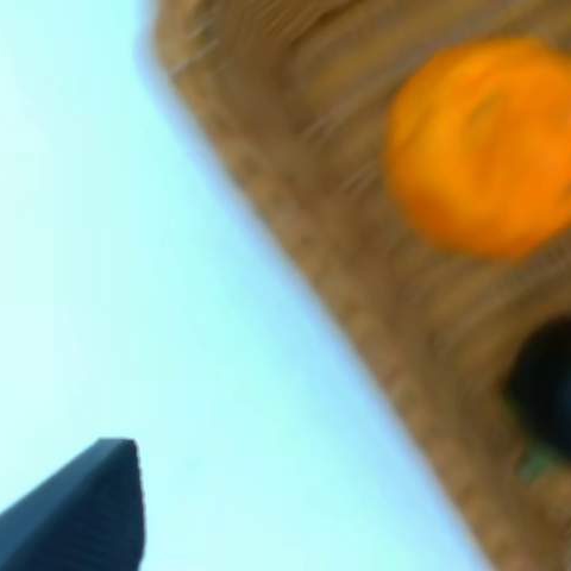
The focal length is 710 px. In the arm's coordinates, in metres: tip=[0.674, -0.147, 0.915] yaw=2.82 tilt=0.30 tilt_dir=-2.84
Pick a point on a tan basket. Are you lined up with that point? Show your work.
Tan basket: at (288, 82)
Going straight down, the gripper lands at: (259, 272)
Error right in the picture ≈ 0.013 m
Error up in the picture ≈ 0.074 m
Picture right, in the arm's axes = (cos(yaw), sin(yaw)) = (cos(2.82), sin(2.82)) = (-0.949, 0.316)
Picture up, in the arm's axes = (-sin(yaw), cos(yaw)) = (-0.316, -0.949)
Move = error right * picture right + error up * picture up = 0.013 * (-0.949, 0.316) + 0.074 * (-0.316, -0.949) = (-0.036, -0.066) m
Goal = tip + move = (0.674, -0.147) + (-0.036, -0.066) = (0.638, -0.213) m
Distance to move = sqrt((-0.036)^2 + (-0.066)^2) = 0.075 m
Lined up (within 0.02 m)? 0.075 >= 0.02, so no
